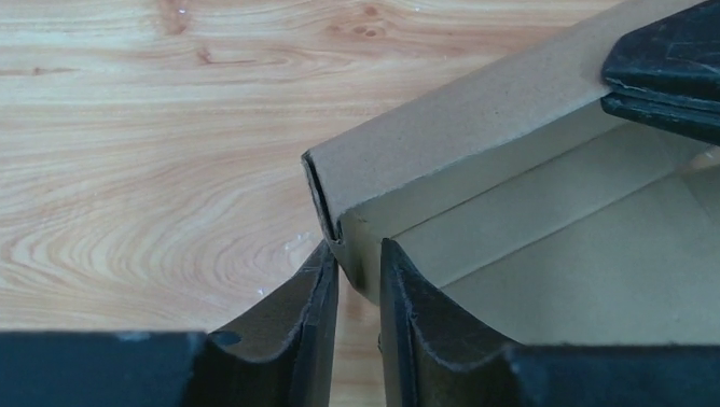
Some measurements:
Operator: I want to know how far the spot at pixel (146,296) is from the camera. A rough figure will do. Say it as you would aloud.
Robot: nineteen centimetres
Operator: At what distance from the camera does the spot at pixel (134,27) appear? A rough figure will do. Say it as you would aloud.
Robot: twenty-one centimetres
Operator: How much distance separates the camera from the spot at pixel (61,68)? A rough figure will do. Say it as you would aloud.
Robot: twenty-one centimetres
